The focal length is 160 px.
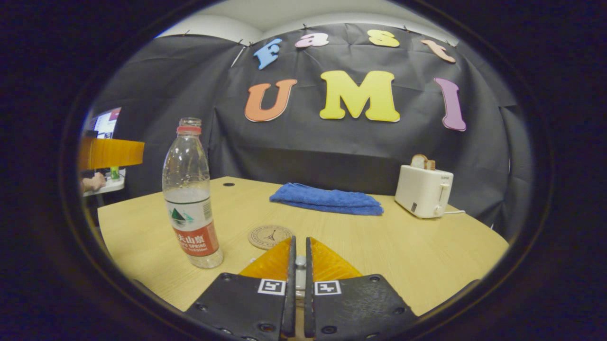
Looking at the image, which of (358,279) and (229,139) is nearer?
(358,279)

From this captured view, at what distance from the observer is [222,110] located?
2.671 ft

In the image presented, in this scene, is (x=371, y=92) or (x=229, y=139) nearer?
(x=371, y=92)

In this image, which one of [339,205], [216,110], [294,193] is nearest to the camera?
[339,205]

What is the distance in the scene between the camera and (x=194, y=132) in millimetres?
131

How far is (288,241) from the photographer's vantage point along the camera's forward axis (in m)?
0.132

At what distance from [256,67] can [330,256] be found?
1242 mm

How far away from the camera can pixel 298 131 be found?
2.248ft

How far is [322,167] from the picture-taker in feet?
2.158

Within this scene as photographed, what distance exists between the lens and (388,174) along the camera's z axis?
22.25 inches

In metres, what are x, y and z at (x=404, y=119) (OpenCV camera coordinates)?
(0.422, -0.260, 0.502)

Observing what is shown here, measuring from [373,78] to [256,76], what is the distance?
751 mm

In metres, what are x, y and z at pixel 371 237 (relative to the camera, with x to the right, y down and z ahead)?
(0.144, 0.155, 0.278)

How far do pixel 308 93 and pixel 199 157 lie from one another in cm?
70.8

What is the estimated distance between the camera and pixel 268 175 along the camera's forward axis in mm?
758

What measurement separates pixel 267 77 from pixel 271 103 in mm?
265

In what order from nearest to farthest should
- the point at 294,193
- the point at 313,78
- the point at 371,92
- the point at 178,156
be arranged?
1. the point at 178,156
2. the point at 294,193
3. the point at 371,92
4. the point at 313,78

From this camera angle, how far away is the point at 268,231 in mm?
289

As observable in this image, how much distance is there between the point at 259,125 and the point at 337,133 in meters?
0.422

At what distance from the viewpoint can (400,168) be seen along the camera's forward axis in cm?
54.1

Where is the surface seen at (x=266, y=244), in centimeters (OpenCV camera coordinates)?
(-6.9, 14.3, 24.0)

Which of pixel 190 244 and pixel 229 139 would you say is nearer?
pixel 190 244

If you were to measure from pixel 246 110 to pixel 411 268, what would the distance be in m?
1.032
